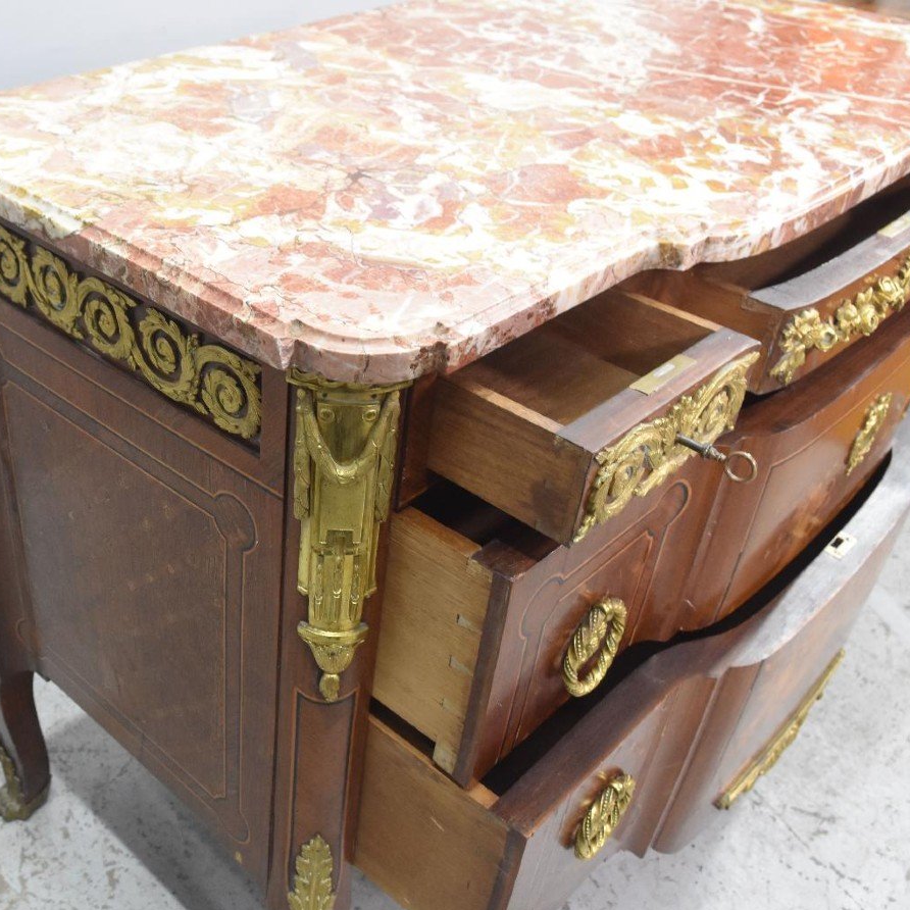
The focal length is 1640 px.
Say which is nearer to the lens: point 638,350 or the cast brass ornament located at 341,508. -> The cast brass ornament located at 341,508
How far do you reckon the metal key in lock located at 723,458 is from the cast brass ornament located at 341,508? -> 33 cm
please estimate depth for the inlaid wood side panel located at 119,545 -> 148 cm
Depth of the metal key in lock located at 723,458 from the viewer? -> 133 cm
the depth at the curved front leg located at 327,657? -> 130 cm
